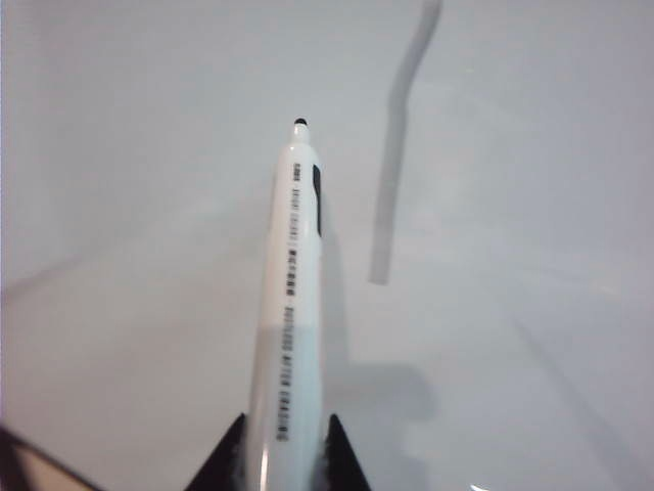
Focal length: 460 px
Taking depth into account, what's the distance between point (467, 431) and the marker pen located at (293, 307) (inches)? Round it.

~7 inches

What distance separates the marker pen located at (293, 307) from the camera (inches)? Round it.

~4 inches

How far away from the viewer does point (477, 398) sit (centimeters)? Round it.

~23 centimeters

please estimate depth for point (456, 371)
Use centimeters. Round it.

~23 centimeters

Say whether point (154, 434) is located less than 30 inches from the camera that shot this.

Yes

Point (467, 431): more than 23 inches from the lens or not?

No

